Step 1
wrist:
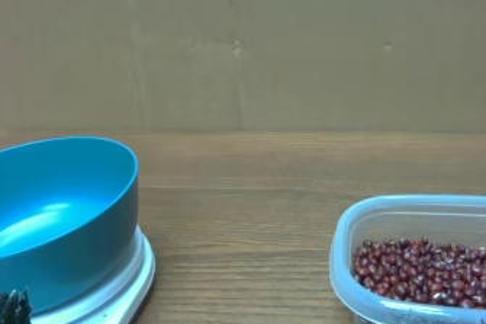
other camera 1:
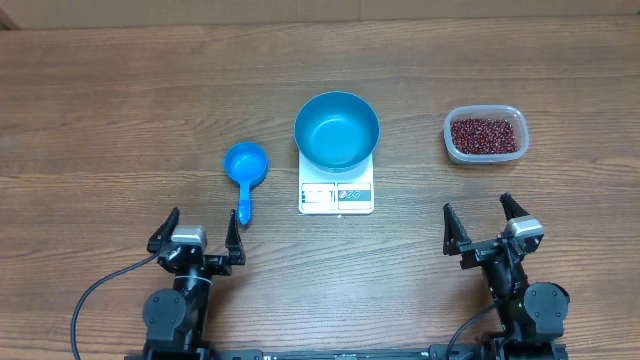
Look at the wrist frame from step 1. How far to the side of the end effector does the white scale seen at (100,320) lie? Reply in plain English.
0.112 m to the left to line up with the white scale seen at (100,320).

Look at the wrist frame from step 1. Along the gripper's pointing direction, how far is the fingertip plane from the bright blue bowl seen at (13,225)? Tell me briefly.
Around 0.254 m to go.

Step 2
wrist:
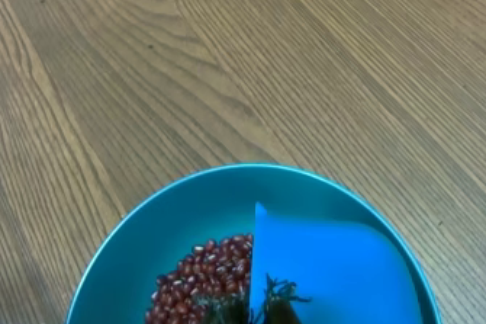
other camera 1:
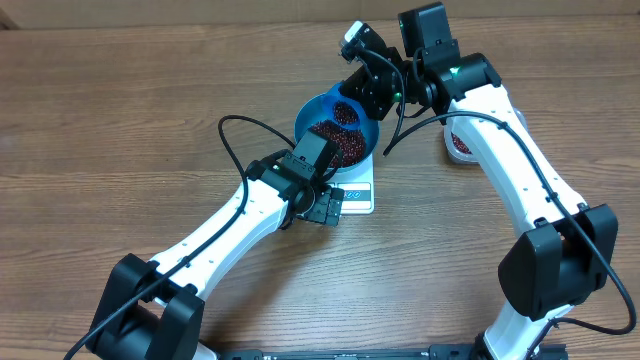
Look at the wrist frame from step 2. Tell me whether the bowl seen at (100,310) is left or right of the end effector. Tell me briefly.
left

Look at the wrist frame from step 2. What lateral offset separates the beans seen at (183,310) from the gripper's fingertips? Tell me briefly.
For the beans seen at (183,310): 0.044 m to the left.

